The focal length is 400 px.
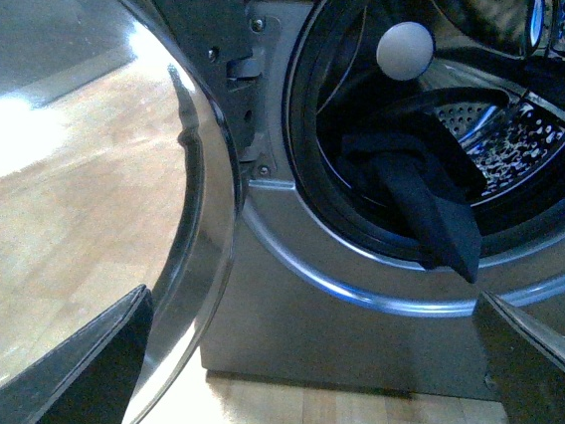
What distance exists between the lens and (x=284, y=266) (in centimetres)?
52.3

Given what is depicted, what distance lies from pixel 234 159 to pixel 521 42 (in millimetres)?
765

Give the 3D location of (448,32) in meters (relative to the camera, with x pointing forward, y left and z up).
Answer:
(0.777, -0.317, 0.343)

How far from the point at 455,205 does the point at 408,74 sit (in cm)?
41.5

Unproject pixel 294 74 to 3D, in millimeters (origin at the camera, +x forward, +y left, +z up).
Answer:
(393, -12, 134)

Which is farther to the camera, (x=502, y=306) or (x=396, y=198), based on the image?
(x=396, y=198)

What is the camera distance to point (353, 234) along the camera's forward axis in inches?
19.88

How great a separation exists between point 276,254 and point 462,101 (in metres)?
0.544

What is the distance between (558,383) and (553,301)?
0.538 m

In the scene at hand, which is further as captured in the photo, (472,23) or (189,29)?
(472,23)

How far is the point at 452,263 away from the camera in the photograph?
0.470 metres

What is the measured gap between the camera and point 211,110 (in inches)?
8.93

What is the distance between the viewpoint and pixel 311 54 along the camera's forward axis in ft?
1.252

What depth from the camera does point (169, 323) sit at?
0.309 meters

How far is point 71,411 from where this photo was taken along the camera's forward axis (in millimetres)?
65

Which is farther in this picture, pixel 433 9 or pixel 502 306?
pixel 433 9

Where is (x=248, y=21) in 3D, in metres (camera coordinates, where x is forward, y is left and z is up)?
(0.370, 0.032, 0.175)

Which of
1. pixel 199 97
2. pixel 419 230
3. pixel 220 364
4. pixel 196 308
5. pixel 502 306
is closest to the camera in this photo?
pixel 502 306

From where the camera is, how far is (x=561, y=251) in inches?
18.89

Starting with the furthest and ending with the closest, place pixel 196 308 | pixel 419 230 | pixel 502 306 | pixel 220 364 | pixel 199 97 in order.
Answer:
pixel 220 364
pixel 419 230
pixel 196 308
pixel 199 97
pixel 502 306

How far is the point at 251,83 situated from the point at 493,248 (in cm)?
36.1

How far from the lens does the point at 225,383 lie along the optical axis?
664 mm
